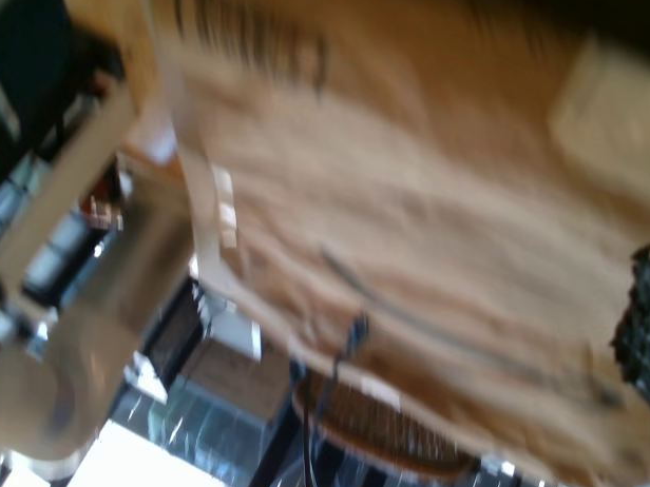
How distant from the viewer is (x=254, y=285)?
0.662m

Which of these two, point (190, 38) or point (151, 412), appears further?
point (151, 412)

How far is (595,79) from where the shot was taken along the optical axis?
242 millimetres

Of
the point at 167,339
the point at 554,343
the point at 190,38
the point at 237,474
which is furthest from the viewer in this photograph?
the point at 237,474

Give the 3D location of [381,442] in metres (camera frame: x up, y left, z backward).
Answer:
(-0.489, -0.139, -1.586)

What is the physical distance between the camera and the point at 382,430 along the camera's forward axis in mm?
1600

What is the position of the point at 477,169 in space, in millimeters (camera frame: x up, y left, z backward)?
(35, -71, -301)

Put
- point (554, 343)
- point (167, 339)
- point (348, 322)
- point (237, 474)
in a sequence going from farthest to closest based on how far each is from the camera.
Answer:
point (237, 474) > point (167, 339) > point (348, 322) > point (554, 343)

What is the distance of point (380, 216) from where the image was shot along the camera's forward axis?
431 mm

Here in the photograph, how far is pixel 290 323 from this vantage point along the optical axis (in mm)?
686

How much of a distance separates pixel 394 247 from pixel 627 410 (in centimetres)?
24.1

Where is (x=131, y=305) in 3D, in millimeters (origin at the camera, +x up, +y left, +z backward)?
(-68, 213, -706)

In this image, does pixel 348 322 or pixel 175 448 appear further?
pixel 175 448

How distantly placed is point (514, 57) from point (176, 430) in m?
3.109

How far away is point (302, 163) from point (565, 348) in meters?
0.240

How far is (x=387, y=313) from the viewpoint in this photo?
57.1 cm

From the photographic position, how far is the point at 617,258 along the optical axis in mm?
343

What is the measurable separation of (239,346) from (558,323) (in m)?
1.889

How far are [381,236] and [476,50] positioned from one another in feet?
0.707

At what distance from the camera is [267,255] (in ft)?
1.932

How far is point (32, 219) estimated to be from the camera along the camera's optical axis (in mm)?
557

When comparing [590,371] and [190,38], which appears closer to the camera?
[190,38]

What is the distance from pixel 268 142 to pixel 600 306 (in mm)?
232
